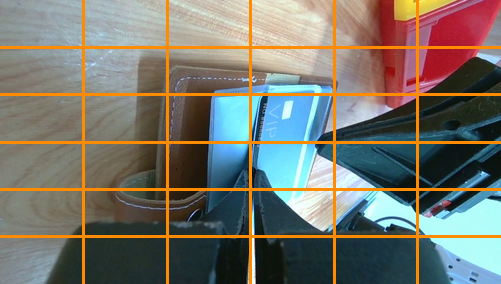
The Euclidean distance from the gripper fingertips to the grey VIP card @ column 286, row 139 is 32 mm.
